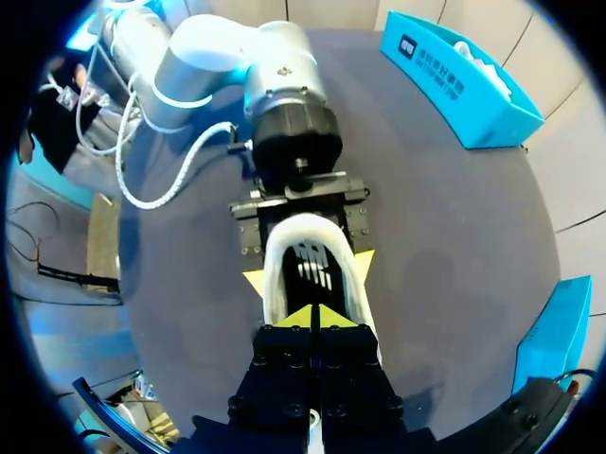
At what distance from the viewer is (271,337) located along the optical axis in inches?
3.16

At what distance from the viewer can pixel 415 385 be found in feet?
0.60

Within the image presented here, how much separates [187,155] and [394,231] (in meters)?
0.33

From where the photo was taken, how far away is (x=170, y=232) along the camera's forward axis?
8.75 inches

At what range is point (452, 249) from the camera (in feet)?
0.74

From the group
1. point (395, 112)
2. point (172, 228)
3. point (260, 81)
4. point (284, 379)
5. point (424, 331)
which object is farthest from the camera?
point (395, 112)

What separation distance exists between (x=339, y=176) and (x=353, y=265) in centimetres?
9.6

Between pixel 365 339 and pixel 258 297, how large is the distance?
0.16 metres

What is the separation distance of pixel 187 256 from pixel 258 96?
20.6 cm

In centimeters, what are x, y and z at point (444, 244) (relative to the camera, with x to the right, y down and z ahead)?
(17.1, 1.6, 22.7)

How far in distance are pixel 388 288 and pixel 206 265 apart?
21.8cm

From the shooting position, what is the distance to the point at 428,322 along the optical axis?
204mm

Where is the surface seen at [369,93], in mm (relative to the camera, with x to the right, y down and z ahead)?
(97, -256, 290)

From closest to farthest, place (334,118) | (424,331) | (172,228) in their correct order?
(334,118), (424,331), (172,228)

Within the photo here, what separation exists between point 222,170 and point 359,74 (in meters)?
0.33

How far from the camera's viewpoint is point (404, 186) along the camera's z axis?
0.802 feet

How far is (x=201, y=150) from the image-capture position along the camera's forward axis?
0.831 ft

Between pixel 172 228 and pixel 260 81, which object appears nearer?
pixel 260 81

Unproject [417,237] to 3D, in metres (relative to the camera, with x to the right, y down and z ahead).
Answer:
(0.127, 0.006, 0.229)

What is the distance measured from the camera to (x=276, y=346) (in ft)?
0.25

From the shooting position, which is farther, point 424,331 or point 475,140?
point 475,140

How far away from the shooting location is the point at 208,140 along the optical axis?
10.15 inches
